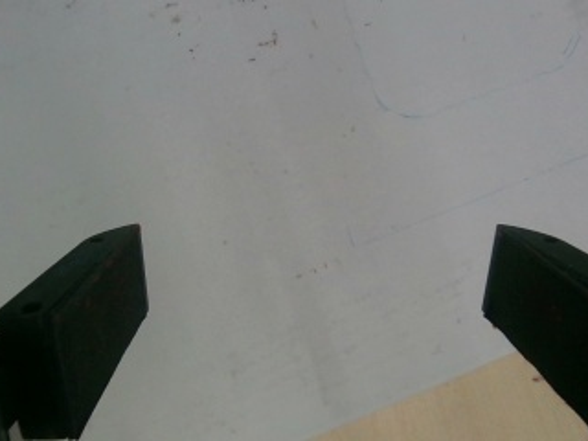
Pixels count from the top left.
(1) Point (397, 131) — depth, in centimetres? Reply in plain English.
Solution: In this image, the depth of point (397, 131) is roughly 29.5 centimetres.
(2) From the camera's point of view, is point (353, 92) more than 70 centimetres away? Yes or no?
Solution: No.
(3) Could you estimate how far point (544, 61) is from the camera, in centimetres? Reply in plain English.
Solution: In camera coordinates, point (544, 61) has a depth of 31.3 centimetres.
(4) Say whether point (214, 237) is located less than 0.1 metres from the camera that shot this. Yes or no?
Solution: No.
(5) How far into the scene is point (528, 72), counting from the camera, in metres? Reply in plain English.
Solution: The camera is separated from point (528, 72) by 0.311 metres.
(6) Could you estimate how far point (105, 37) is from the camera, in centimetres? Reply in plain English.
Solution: The estimated depth of point (105, 37) from the camera is 25.9 centimetres.
